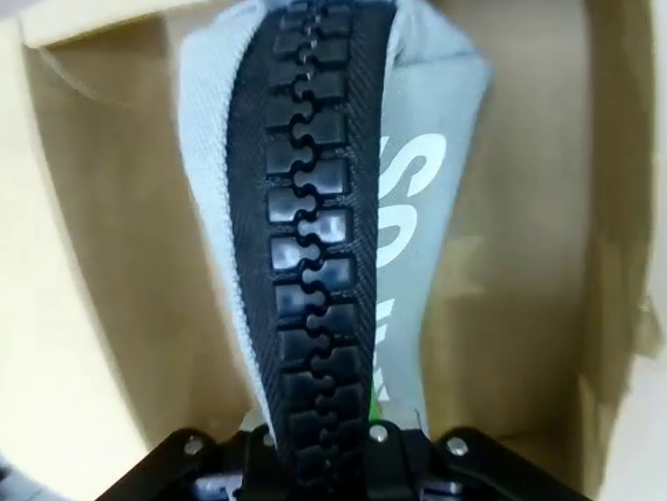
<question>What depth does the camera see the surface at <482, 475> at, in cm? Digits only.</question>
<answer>9.3</answer>
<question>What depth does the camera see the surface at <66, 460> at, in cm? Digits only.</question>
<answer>20.8</answer>
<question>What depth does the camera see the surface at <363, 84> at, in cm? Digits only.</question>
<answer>8.3</answer>
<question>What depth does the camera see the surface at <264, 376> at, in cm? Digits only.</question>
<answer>8.8</answer>
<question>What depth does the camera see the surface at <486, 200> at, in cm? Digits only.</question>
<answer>20.0</answer>
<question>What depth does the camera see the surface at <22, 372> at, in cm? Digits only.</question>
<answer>18.8</answer>
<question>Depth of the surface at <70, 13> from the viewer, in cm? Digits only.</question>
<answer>11.6</answer>
